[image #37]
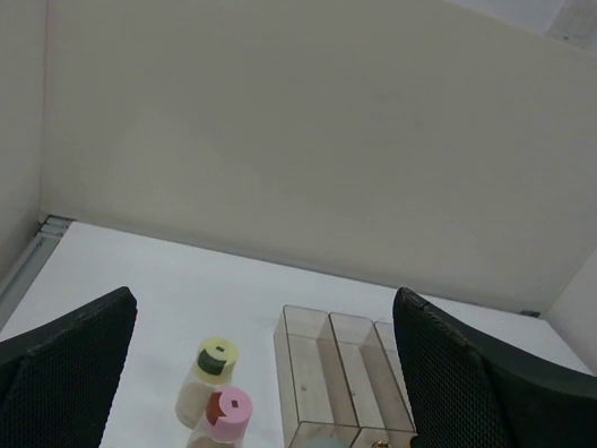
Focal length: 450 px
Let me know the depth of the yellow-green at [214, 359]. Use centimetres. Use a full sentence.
The yellow-green at [214, 359] lies at roughly 49.4 centimetres from the camera.
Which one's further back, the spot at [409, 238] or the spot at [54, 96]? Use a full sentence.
From the camera's viewpoint, the farther of the spot at [409, 238] and the spot at [54, 96] is the spot at [409, 238].
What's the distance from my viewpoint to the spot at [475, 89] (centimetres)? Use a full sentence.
The estimated depth of the spot at [475, 89] from the camera is 81.1 centimetres.
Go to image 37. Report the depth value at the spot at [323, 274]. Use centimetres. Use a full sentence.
The camera sees the spot at [323, 274] at a depth of 94.5 centimetres.
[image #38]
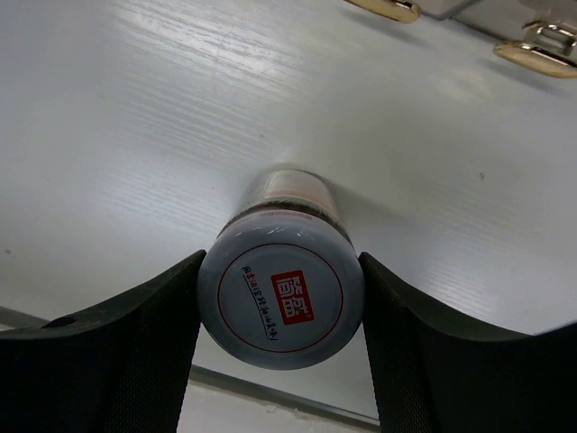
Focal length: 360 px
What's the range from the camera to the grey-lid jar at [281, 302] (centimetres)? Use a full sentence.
Seen from the camera, the grey-lid jar at [281, 302] lies at a depth of 12.3 centimetres.
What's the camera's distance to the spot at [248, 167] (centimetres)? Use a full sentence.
The z-distance from the camera to the spot at [248, 167] is 21.4 centimetres.
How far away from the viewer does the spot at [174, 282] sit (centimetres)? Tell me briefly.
The depth of the spot at [174, 282] is 10.8 centimetres.
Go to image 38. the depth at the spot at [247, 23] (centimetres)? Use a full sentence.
The spot at [247, 23] appears at a camera distance of 19.0 centimetres.
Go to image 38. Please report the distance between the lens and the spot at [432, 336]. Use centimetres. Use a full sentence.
The range from the camera to the spot at [432, 336] is 6.7 centimetres.
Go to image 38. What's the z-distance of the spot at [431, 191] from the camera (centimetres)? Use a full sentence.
From where the picture was taken, the spot at [431, 191] is about 21.5 centimetres away.
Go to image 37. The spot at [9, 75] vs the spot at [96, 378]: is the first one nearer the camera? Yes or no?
no
